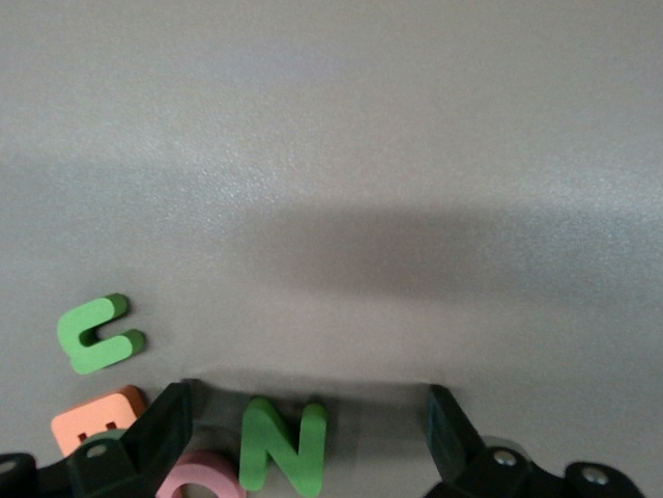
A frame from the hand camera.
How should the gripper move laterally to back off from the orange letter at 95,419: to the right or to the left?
Right
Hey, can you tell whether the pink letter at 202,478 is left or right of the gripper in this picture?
Left
